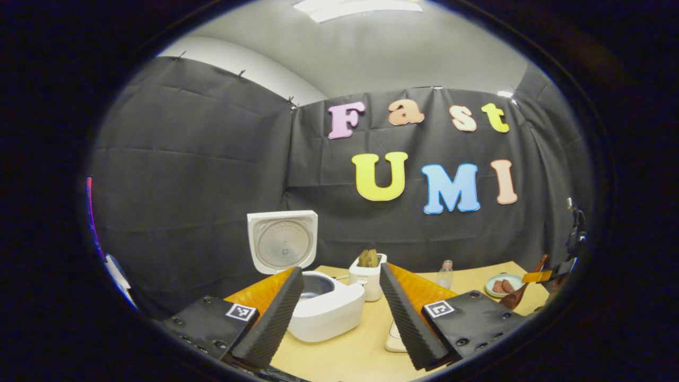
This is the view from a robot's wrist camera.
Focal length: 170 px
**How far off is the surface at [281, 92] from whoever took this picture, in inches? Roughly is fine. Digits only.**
71

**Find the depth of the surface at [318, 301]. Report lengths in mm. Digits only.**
331

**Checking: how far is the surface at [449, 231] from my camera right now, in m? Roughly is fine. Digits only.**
0.82

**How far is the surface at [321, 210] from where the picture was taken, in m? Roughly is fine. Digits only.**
1.12

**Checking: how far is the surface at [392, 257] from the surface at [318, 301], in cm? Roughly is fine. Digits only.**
71

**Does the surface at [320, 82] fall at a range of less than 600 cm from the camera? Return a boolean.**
True

